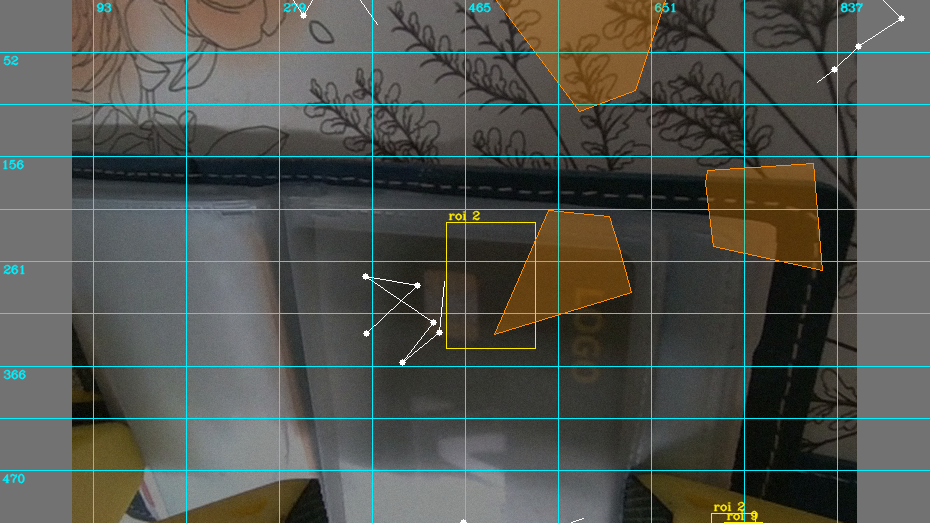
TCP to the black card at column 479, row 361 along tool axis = 8 mm
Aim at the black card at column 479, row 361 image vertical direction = up
